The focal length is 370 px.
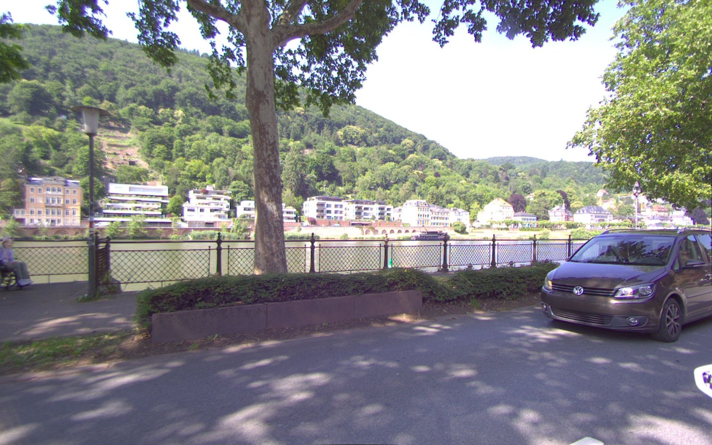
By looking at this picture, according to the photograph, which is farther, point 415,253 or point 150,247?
point 415,253

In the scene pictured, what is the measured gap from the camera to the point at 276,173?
7.58 meters

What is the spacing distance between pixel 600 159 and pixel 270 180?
30.8 meters

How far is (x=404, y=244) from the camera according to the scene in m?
11.9

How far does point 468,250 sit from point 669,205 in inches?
993

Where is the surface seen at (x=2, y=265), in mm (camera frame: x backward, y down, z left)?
(-8165, 861, 7958)

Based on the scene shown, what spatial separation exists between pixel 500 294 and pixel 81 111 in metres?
9.49

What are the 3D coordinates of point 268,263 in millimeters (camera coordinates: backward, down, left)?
(-7395, 735, 1830)

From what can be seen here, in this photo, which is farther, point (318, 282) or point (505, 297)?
point (505, 297)

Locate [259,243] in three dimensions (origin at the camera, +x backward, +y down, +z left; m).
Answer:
(-7.35, 0.35, 2.01)

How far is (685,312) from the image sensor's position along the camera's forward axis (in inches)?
221

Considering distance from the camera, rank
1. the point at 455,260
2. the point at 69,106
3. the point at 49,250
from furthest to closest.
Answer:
the point at 455,260, the point at 49,250, the point at 69,106

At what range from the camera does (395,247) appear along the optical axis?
11.8 meters

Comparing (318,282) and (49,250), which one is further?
(49,250)

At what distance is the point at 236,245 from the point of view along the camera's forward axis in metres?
9.25

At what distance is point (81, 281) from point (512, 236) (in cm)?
1422

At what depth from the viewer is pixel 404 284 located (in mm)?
6955

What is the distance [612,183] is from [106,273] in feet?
113

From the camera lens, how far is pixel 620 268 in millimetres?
5682

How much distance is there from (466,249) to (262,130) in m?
8.88

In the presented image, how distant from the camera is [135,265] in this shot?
827 cm

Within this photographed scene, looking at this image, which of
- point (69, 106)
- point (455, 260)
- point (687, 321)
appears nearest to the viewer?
point (687, 321)

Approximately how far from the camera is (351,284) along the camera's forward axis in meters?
6.27
